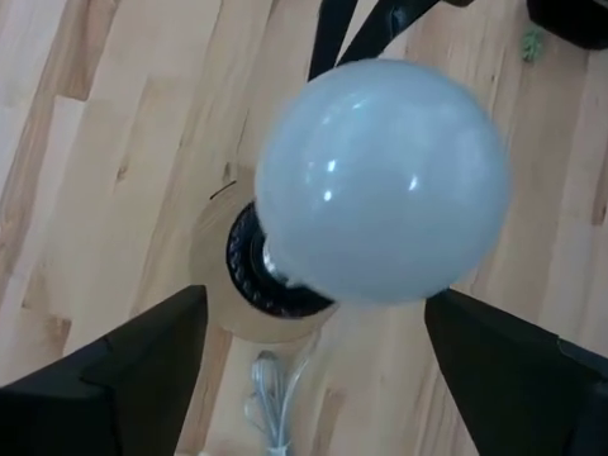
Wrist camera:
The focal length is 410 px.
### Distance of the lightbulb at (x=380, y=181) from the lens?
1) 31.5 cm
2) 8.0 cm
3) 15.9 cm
2

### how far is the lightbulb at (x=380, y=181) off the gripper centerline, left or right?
Right: 0.9 cm

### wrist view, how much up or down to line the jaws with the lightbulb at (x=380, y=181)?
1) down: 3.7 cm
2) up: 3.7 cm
2

